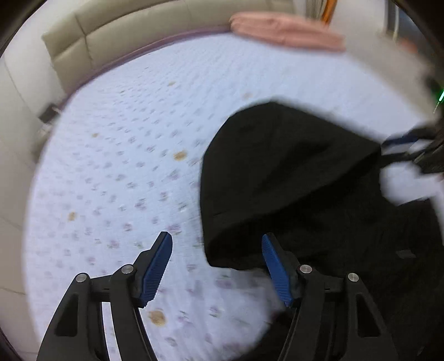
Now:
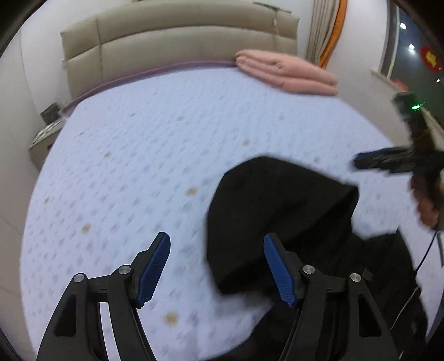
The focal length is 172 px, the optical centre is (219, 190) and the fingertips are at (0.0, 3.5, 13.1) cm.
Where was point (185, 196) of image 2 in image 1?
[173, 161]
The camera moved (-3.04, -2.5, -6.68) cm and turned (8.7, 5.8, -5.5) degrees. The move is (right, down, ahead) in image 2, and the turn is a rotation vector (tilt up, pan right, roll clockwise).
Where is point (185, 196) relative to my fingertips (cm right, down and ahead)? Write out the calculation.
Same point in image 1: (173, 161)
Lens distortion: small
Corrected for the turn = (173, 161) rotated by (-8.7, -5.8, 5.5) degrees = (156, 182)
Parallax in x = 156 - 185 = -29 px
Pixels from centre = 156 - 219 = -63 px
Depth = (focal length * move right - pixels from centre * move ahead) / parallax = (172 * (-3.04) - (-63) * (-6.68)) / (-29) = (-522.88 - 420.84) / (-29) = -943.72 / (-29) = 32.5 cm
Right of the camera = (x - centre x) * depth / focal length = (185 - 219) * 32.5 / 172 = -6.4 cm
Down from the camera = (y - centre y) * depth / focal length = (196 - 190) * 32.5 / 172 = 1.1 cm
From the fingertips = (right, down, depth) - fingertips = (-6.4, 1.1, 32.5) - (0.0, 3.5, 13.1) = (-6.4, -2.4, 19.4) cm
Would the fingertips close on that exact spot? no
